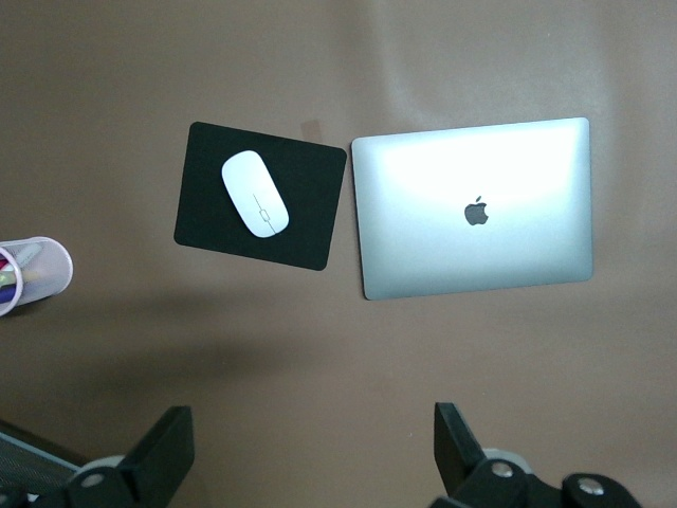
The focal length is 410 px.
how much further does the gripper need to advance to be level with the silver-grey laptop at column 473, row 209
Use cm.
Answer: 37 centimetres
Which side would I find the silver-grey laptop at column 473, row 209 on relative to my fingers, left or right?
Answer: Right
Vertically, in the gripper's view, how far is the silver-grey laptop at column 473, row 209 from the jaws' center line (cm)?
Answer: 9 centimetres up
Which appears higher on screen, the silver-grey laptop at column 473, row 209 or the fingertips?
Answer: The silver-grey laptop at column 473, row 209
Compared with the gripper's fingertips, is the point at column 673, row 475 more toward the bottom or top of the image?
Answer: Bottom
